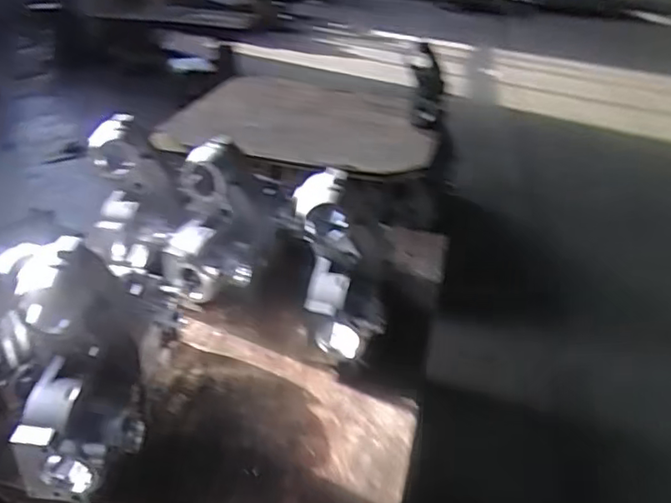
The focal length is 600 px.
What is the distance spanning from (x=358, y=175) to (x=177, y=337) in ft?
3.405

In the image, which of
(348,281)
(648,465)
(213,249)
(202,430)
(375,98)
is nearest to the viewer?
(202,430)

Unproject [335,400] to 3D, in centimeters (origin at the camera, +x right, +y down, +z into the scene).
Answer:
(-0.1, 28.7, 115.0)

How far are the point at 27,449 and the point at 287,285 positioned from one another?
75.6 cm

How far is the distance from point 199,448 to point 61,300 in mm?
342

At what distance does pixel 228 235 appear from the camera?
142.2cm

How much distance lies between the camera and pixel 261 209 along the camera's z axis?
4.999 ft

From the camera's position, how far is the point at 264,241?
151.2 centimetres

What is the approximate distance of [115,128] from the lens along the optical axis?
58.31 inches

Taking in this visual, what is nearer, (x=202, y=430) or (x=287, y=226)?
(x=202, y=430)

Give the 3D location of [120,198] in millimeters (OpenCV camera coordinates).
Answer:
(-522, -128, 1460)

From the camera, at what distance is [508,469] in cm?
155.2

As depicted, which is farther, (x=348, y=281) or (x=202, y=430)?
(x=348, y=281)

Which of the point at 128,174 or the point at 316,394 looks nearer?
the point at 316,394

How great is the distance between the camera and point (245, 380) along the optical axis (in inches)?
47.01

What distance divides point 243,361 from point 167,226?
421mm

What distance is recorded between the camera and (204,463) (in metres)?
1.012

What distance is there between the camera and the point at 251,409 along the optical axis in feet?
3.685

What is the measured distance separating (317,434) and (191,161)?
2.227 ft

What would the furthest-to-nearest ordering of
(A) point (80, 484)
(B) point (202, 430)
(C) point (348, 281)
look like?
(C) point (348, 281) > (B) point (202, 430) > (A) point (80, 484)

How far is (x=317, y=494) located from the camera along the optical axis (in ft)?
3.190

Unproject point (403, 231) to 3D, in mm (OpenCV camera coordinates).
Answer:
(191, -55, 1696)

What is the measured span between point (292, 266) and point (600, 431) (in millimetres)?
922
